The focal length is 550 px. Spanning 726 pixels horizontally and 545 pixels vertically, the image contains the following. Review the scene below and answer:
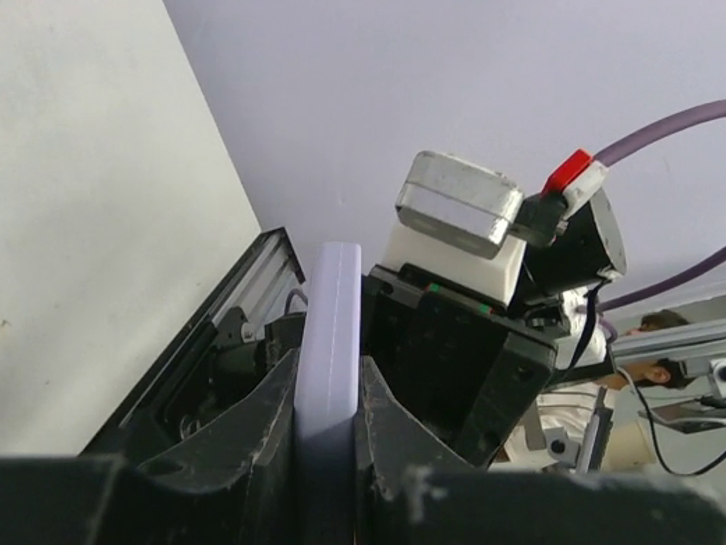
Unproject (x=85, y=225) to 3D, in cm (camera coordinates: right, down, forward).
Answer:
(-22.8, -3.9, 44.5)

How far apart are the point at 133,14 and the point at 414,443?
631 millimetres

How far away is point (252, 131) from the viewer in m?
0.759

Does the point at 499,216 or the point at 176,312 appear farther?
the point at 176,312

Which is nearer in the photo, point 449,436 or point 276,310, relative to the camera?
point 449,436

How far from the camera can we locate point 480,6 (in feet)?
2.223

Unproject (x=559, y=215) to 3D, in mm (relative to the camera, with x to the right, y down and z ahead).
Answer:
(76, -22, 215)

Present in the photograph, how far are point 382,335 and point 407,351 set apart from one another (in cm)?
1.5

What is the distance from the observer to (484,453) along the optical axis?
0.231 m

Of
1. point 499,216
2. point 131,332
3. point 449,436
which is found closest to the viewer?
point 499,216

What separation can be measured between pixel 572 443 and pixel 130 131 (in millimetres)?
727

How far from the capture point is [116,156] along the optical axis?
1.648 feet

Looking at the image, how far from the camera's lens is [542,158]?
75.7cm

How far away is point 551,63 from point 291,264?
1.454 feet

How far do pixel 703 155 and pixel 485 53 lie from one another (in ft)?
1.063

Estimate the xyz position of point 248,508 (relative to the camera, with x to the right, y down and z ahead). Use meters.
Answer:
(-0.014, 0.028, 0.063)

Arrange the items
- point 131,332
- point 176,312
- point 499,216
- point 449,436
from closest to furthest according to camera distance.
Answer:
point 499,216
point 449,436
point 131,332
point 176,312

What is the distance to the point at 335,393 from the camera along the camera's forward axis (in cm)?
10.3

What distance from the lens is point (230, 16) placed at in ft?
2.287

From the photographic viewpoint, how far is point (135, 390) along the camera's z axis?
451mm

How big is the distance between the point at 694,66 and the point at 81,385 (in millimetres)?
767

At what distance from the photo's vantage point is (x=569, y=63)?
27.61 inches
